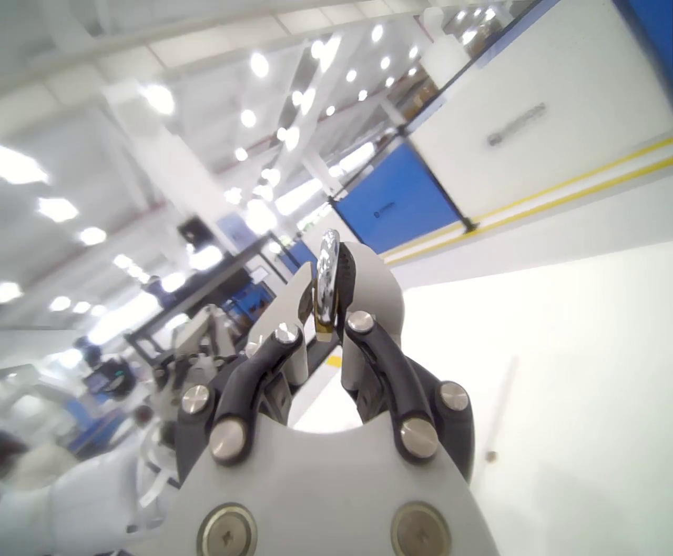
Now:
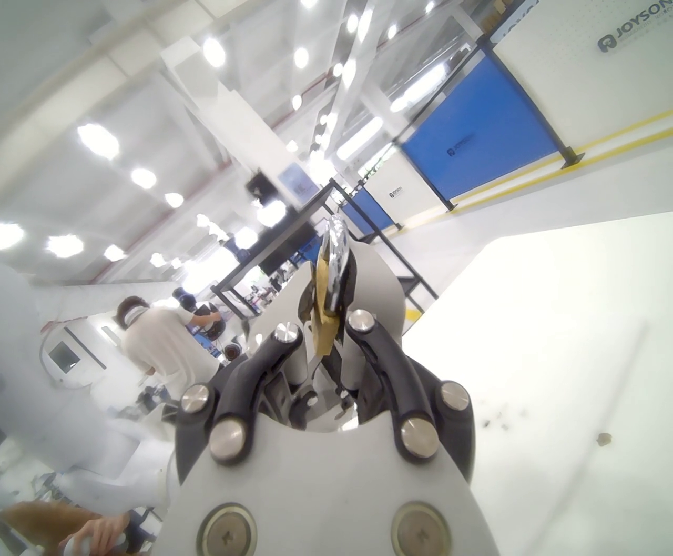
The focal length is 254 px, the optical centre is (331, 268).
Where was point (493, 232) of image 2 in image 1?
[414, 285]
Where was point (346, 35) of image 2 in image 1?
[291, 106]
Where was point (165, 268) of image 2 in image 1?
[68, 313]
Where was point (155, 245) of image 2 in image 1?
[61, 286]
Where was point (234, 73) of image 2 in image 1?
[180, 121]
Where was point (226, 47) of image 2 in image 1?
[175, 96]
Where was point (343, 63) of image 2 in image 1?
[286, 128]
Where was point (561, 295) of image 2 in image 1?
[452, 334]
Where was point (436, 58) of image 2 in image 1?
[366, 137]
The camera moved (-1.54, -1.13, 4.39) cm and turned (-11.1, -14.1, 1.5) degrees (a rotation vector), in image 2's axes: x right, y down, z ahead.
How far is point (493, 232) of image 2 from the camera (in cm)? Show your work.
Same point in image 1: (414, 285)
Lens distortion: small
With the camera's turn undone = (414, 285) rotated by (11.1, 14.1, -1.5) degrees = (492, 231)
Shift in x = 492 − 493 = -1 px, too small to triangulate
Estimated depth ≈ 205.2 cm
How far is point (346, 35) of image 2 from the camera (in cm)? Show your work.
Same point in image 1: (291, 106)
Lens distortion: too large to triangulate
Estimated depth ≈ 383.2 cm
